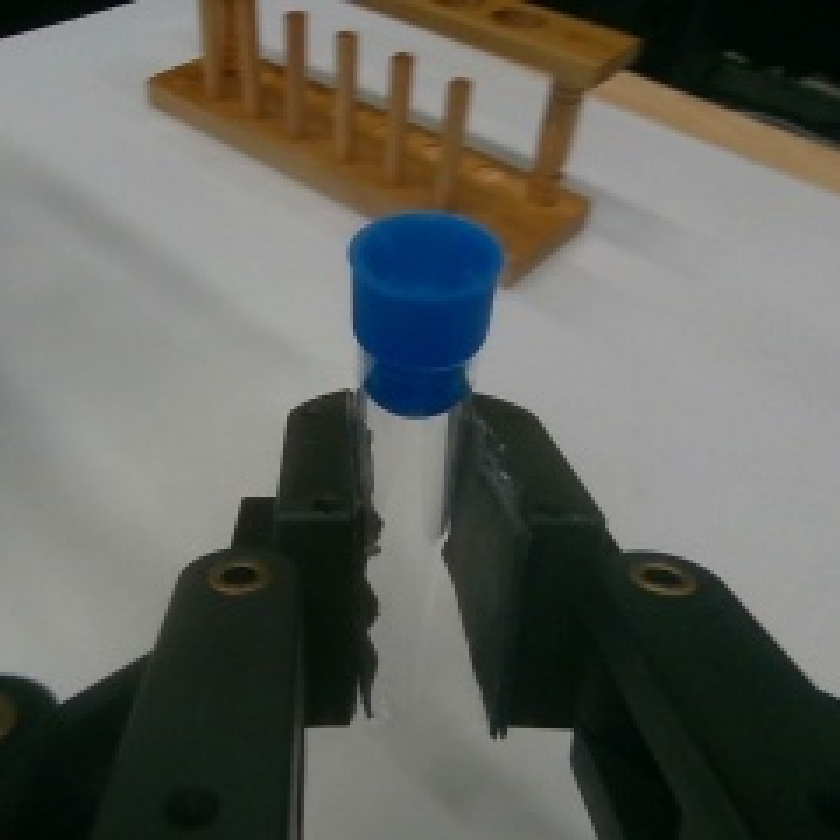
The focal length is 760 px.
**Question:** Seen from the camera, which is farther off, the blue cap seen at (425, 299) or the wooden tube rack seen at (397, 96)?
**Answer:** The wooden tube rack

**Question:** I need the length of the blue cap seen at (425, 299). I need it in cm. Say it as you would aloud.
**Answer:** Two centimetres

